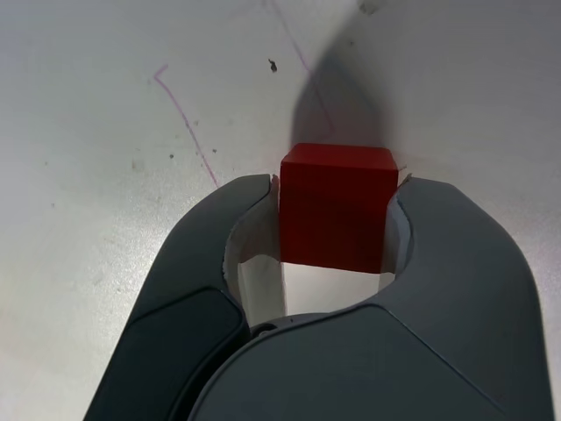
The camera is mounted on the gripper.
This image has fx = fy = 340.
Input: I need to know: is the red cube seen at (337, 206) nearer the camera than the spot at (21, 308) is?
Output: Yes.
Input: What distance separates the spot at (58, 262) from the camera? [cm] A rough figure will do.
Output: Maybe 21cm.
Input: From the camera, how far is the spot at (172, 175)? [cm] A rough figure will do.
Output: That's 17cm.
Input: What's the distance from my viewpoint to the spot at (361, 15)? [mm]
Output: Close to 125mm.
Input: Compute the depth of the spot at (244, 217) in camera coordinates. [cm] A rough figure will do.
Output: 9cm from the camera.
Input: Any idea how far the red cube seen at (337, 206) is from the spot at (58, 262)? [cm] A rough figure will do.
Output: I get 18cm.
